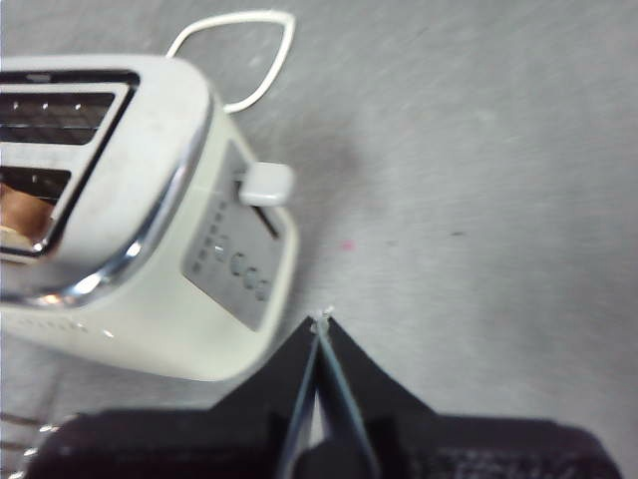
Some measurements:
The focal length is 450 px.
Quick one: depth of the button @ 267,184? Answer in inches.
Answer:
It's about 10.3 in away.
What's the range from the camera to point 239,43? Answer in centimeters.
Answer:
Depth: 52.5 cm.
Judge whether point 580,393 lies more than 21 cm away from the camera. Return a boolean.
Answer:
True
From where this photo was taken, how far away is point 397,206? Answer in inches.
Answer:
Looks like 15.0 in.
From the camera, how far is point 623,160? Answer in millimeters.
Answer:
Point 623,160 sits about 354 mm away.
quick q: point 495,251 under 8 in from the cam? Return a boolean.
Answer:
False
